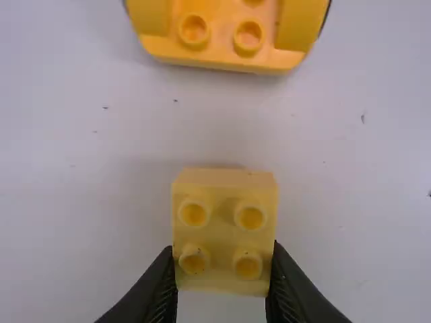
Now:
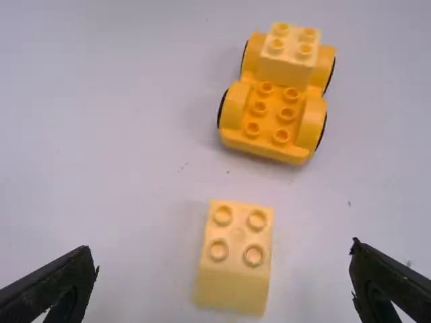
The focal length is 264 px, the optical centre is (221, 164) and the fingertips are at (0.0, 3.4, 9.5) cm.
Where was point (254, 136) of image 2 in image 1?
[200, 46]
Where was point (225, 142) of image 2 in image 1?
[157, 58]
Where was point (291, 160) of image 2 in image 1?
[273, 73]
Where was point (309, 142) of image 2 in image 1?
[303, 36]
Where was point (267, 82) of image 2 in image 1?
out of view
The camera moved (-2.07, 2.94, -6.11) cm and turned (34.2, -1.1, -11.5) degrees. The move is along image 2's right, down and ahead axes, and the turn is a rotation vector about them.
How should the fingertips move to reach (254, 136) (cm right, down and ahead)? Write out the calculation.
Match in image 1: (200, 46)
Lens distortion: small
Without the rotation = (200, 46) rotated by (-34.2, 1.1, 11.5) degrees = (213, 209)
Disparity in y = 209 - 136 = 73 px
Pixels from centre = 209 - 164 = 45 px
Depth = (focal length × move down - pixels from centre × move ahead) / disparity = (264 × 2.94 - 45 × (-6.11)) / 73 = (776.16 - (-274.95)) / 73 = 1051.11 / 73 = 14.4 cm
Right of the camera = (x - centre x) × depth / focal length = (254 - 221) × 14.4 / 264 = 1.8 cm
Down from the camera = (y - centre y) × depth / focal length = (136 - 164) × 14.4 / 264 = -1.5 cm
Offset = (right, down, depth) - fingertips = (1.8, -1.5, 14.4) - (0.0, 3.4, 9.5) = (1.8, -4.9, 4.9) cm
Would closing now pinch that exact spot? no
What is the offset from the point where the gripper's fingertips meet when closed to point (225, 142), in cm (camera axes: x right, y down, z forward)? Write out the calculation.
Match in image 1: (157, 58)
Lens distortion: small
Without the rotation = (157, 58) rotated by (-34.2, 1.1, 11.5) degrees = (172, 211)
Disparity in y = 211 - 142 = 69 px
Pixels from centre = 211 - 164 = 47 px
Depth = (focal length × move down - pixels from centre × move ahead) / disparity = (264 × 2.94 - 47 × (-6.11)) / 69 = (776.16 - (-287.17)) / 69 = 1063.33 / 69 = 15.4 cm
Right of the camera = (x - centre x) × depth / focal length = (225 - 221) × 15.4 / 264 = 0.2 cm
Down from the camera = (y - centre y) × depth / focal length = (142 - 164) × 15.4 / 264 = -1.3 cm
Offset = (right, down, depth) - fingertips = (0.2, -1.3, 15.4) - (0.0, 3.4, 9.5) = (0.2, -4.7, 5.9) cm
Would closing now pinch that exact spot? no
